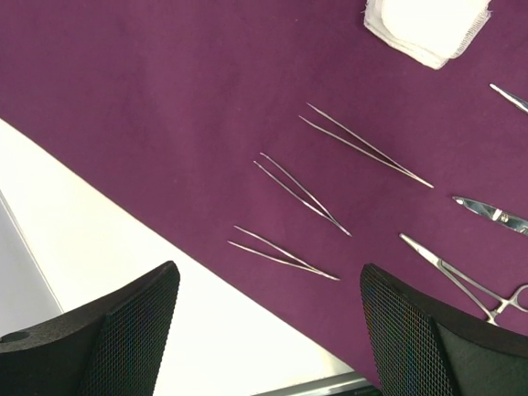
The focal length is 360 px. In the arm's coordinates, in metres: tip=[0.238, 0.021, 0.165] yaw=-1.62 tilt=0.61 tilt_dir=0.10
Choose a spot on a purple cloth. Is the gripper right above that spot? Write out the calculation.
Purple cloth: at (158, 98)
Spot straight below the gripper: (289, 200)
Error right in the image ≈ -0.105 m
Error up in the image ≈ 0.081 m
Image right, in the arm's axes = (cos(yaw), sin(yaw)) = (cos(-1.62), sin(-1.62)) = (-0.049, -0.999)
Image up, in the arm's axes = (-sin(yaw), cos(yaw)) = (0.999, -0.049)
Move = error right × image right + error up × image up = -0.105 × (-0.049, -0.999) + 0.081 × (0.999, -0.049) = (0.086, 0.101) m
Goal = tip + move = (0.238, 0.021) + (0.086, 0.101) = (0.324, 0.122) m
Distance to move = √(0.086² + 0.101²) = 0.133 m
Lined up (within 0.02 m)? 0.133 ≥ 0.02, so no
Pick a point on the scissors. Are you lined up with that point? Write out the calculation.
Scissors: at (443, 267)
Spot straight below the gripper: (289, 200)
Error right in the image ≈ 0.132 m
Error up in the image ≈ -0.056 m
Image right, in the arm's axes = (cos(yaw), sin(yaw)) = (cos(-1.62), sin(-1.62)) = (-0.049, -0.999)
Image up, in the arm's axes = (-sin(yaw), cos(yaw)) = (0.999, -0.049)
Move = error right × image right + error up × image up = 0.132 × (-0.049, -0.999) + (-0.056) × (0.999, -0.049) = (-0.062, -0.129) m
Goal = tip + move = (0.238, 0.021) + (-0.062, -0.129) = (0.176, -0.108) m
Distance to move = √((-0.062)² + (-0.129)²) = 0.143 m
Lined up (within 0.02 m)? 0.143 ≥ 0.02, so no
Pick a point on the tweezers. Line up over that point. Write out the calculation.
Tweezers: at (303, 265)
Spot straight below the gripper: (289, 200)
Error right in the image ≈ 0.013 m
Error up in the image ≈ -0.058 m
Image right, in the arm's axes = (cos(yaw), sin(yaw)) = (cos(-1.62), sin(-1.62)) = (-0.049, -0.999)
Image up, in the arm's axes = (-sin(yaw), cos(yaw)) = (0.999, -0.049)
Move = error right × image right + error up × image up = 0.013 × (-0.049, -0.999) + (-0.058) × (0.999, -0.049) = (-0.059, -0.010) m
Goal = tip + move = (0.238, 0.021) + (-0.059, -0.010) = (0.179, 0.011) m
Distance to move = √((-0.059)² + (-0.010)²) = 0.060 m
Lined up already (within 0.02 m)? 0.060 ≥ 0.02, so no
